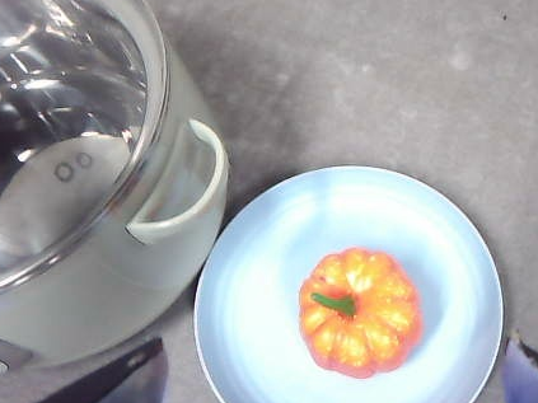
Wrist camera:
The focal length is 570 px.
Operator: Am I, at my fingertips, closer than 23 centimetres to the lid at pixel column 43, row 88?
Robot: no
